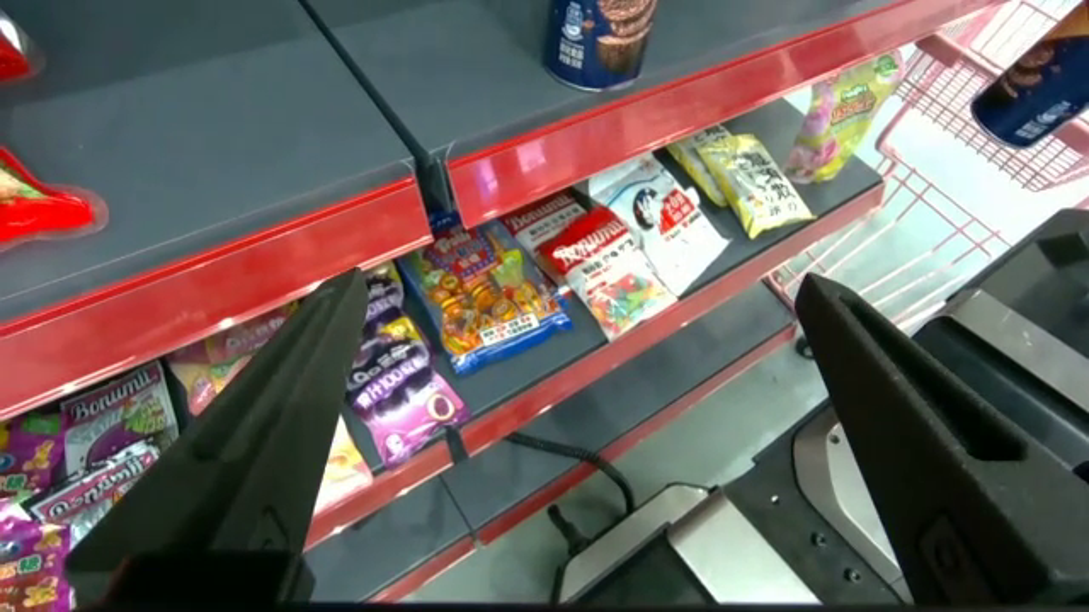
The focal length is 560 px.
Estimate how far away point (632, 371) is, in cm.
119.3
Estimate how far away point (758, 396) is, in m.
1.36
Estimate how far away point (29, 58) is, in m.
0.32
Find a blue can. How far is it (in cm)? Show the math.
Pixel: (599, 28)
Edges: (547, 45), (645, 45)
Span in the image = 645 − 547 = 98 px
Physical span ≈ 5.9 cm
Depth = focal length × physical span ÷ span in the image = 560 × 5.9 ÷ 98 = 33.7 cm
